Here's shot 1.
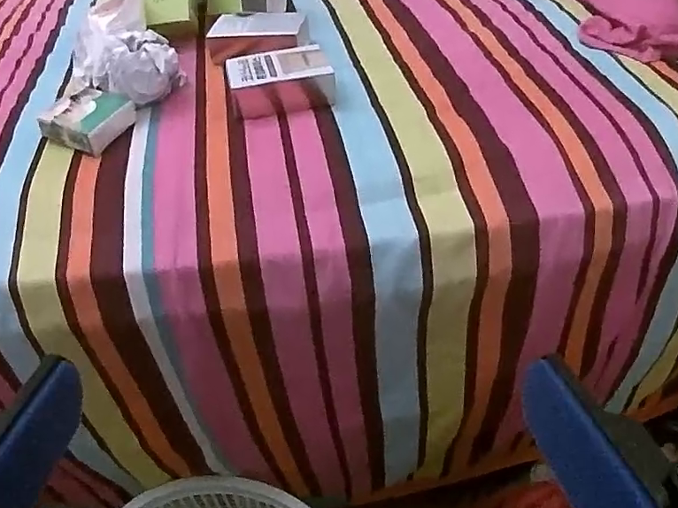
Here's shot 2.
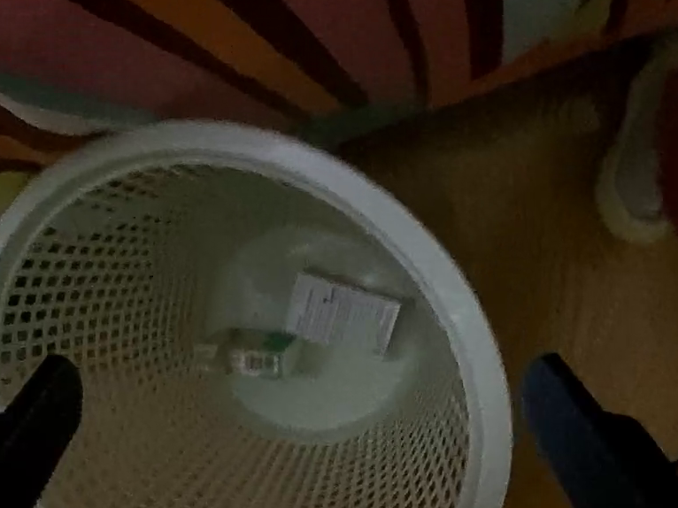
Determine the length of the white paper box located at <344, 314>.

8.1 centimetres

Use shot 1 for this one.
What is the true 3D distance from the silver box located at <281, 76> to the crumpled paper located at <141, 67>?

11.2 centimetres

